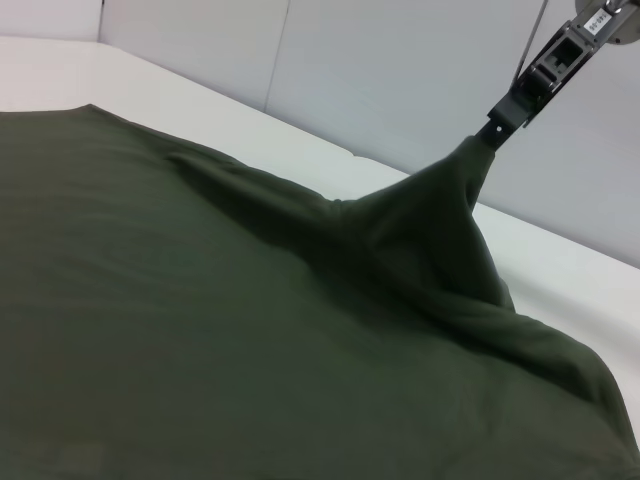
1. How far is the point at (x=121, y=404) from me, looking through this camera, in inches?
around 13.2 inches
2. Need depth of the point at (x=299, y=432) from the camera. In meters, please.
around 0.351 meters
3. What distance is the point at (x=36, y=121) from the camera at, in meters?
around 0.705 meters
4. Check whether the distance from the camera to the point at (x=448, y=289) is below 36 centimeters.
no
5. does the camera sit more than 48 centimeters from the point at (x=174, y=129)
yes
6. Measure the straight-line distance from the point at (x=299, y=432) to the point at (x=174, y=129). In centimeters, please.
around 57.4 centimeters
